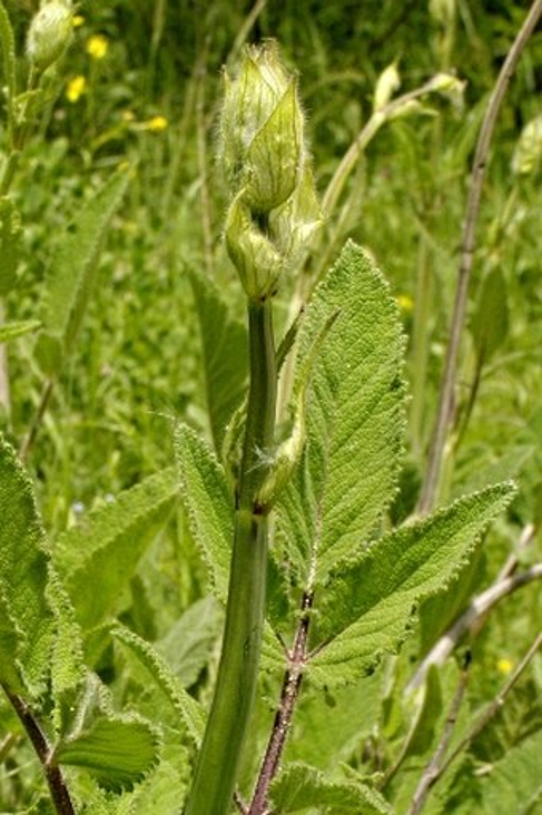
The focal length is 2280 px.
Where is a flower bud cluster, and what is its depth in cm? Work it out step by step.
Position in the image: (265, 171)
Endpoints: (262, 47), (268, 295)
Apparent size = sqrt((268 - 262)^2 + (295 - 47)^2) = 248 px
Physical size: about 4.3 cm
Depth = focal length * physical size / apparent size = 2280 * 4.3 / 248 = 39.5 cm
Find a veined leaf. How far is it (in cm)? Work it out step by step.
Position in the image: (346, 421)
Endpoints: (324, 581), (365, 255)
Apparent size = sqrt((365 - 324)^2 + (581 - 255)^2) = 329 px
Physical size: about 7.2 cm
Depth = focal length * physical size / apparent size = 2280 * 7.2 / 329 = 49.9 cm
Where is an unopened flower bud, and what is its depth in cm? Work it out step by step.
Position in the image: (262, 129)
Endpoints: (260, 47), (265, 212)
Apparent size = sqrt((265 - 260)^2 + (212 - 47)^2) = 165 px
Physical size: about 2.9 cm
Depth = focal length * physical size / apparent size = 2280 * 2.9 / 165 = 40.1 cm
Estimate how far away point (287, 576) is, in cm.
50.4
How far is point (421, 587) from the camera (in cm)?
47.8
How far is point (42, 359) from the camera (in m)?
0.714
